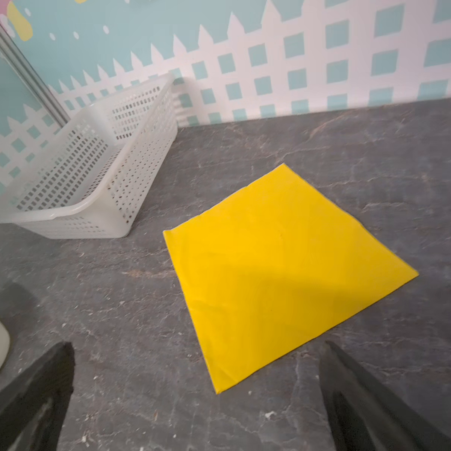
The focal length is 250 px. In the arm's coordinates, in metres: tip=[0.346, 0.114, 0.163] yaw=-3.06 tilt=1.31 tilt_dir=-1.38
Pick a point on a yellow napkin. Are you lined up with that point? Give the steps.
Yellow napkin: pixel (280, 265)
Spot straight below the gripper: (266, 434)
Offset right in the image ~ 0.045 m
Offset up in the image ~ 0.130 m
Image right, in the arm's axes = (cos(yaw), sin(yaw)) = (cos(-3.06), sin(-3.06)) = (-0.997, -0.082)
Image up, in the arm's axes = (-sin(yaw), cos(yaw)) = (0.082, -0.997)
Move = offset right * image right + offset up * image up = 0.045 * (-0.997, -0.082) + 0.130 * (0.082, -0.997) = (-0.034, -0.133) m
Goal = tip + move = (0.346, 0.114) + (-0.034, -0.133) = (0.312, -0.019) m
Distance to move = sqrt((-0.034)**2 + (-0.133)**2) = 0.137 m
Lined up (within 0.02 m)? 0.137 >= 0.02, so no
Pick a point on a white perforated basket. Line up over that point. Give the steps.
White perforated basket: pixel (109, 174)
Spot straight below the gripper: (266, 434)
Offset right in the image ~ -0.134 m
Offset up in the image ~ 0.248 m
Image right, in the arm's axes = (cos(yaw), sin(yaw)) = (cos(-3.06), sin(-3.06)) = (-0.997, -0.082)
Image up, in the arm's axes = (-sin(yaw), cos(yaw)) = (0.082, -0.997)
Move = offset right * image right + offset up * image up = -0.134 * (-0.997, -0.082) + 0.248 * (0.082, -0.997) = (0.154, -0.236) m
Goal = tip + move = (0.346, 0.114) + (0.154, -0.236) = (0.500, -0.122) m
Distance to move = sqrt(0.154**2 + (-0.236)**2) = 0.282 m
Lined up before moving (within 0.02 m)? 0.282 >= 0.02, so no
